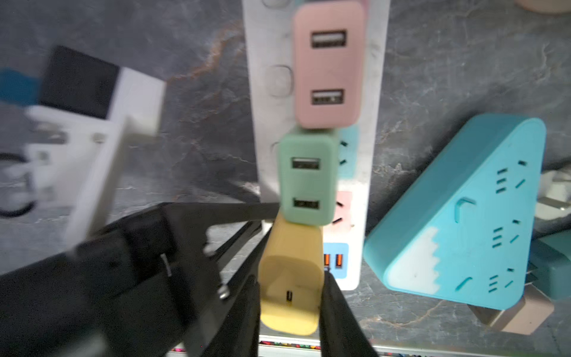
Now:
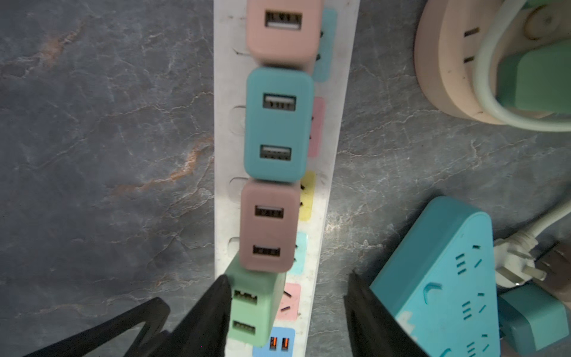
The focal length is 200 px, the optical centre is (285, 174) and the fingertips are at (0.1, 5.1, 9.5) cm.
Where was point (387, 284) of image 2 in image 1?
[415, 199]
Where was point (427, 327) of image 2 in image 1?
[451, 248]
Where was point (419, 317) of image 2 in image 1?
[445, 235]
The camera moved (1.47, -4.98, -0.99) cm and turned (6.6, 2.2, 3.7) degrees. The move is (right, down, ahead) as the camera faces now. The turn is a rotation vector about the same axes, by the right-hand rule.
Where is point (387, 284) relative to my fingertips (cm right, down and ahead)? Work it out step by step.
Same point in image 1: (415, 199)
Lens distortion: small, but non-square pixels can throw off triangulation
Depth ~ 16.0 cm
Right of the camera ~ 8.1 cm
Down from the camera ~ 8.2 cm
Offset = (right, down, depth) - fingertips = (8.1, 8.2, 16.0) - (0.1, 5.1, 9.5) = (8.0, 3.1, 6.5) cm
If I closed now, would that point be between the fingertips? no
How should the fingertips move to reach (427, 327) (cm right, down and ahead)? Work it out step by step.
Same point in image 1: (451, 248)
Lens distortion: small, but non-square pixels can throw off triangulation
Depth ~ 15.3 cm
Right of the camera ~ 10.8 cm
Down from the camera ~ 10.9 cm
Offset = (right, down, depth) - fingertips = (10.8, 10.9, 15.3) - (0.1, 5.1, 9.5) = (10.7, 5.8, 5.8) cm
If I closed now, would that point be between the fingertips? no
